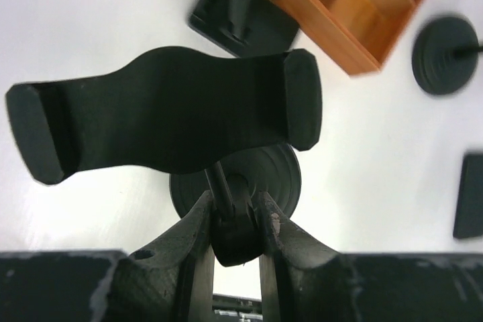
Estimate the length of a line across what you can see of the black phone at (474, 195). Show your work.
Physical span ~ 14.0 cm
Opposite edges: (468, 237), (482, 152)
Apparent span = sqrt((482 - 468)**2 + (237 - 152)**2) = 86 px
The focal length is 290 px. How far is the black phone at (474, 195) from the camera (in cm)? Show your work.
Depth = focal length * physical span / apparent span = 290 * 14.0 / 86 = 47.2 cm
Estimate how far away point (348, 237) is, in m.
0.398
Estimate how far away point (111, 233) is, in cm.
29.7
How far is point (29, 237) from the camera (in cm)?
27.3
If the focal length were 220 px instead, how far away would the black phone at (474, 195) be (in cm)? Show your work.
Depth = focal length * physical span / apparent span = 220 * 14.0 / 86 = 35.8 cm
